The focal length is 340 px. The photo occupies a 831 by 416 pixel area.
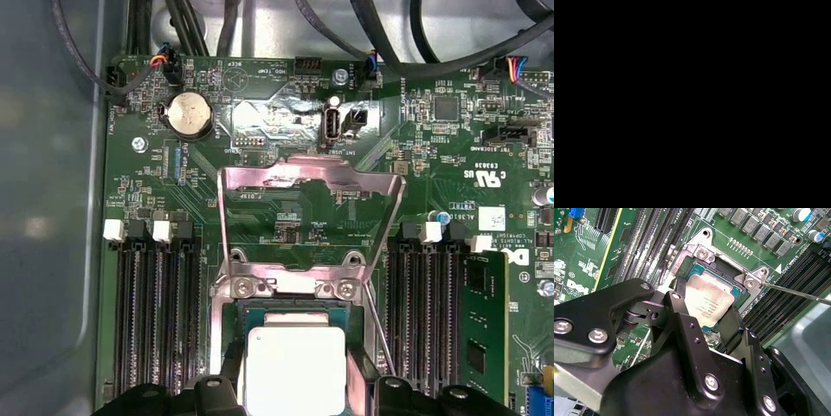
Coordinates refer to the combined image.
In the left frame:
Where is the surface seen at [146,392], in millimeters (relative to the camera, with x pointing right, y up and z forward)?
(-36, -50, 95)

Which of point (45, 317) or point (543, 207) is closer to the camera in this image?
point (45, 317)

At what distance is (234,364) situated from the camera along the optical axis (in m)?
0.120

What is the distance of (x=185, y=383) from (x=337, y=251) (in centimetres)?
9.3

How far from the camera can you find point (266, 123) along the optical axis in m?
0.165

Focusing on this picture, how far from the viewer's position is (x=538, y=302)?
163 mm

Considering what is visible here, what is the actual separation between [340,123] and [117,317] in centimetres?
13.9

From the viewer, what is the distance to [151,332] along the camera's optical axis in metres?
0.157

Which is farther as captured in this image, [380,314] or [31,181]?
[380,314]

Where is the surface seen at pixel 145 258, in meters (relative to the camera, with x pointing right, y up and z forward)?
(-0.060, -0.021, 0.157)

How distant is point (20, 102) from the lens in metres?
0.111

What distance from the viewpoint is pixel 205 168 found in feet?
0.535

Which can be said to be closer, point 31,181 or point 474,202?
point 31,181

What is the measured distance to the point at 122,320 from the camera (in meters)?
0.157

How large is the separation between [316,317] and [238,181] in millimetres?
72

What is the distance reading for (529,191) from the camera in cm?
16.5

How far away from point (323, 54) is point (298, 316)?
132mm
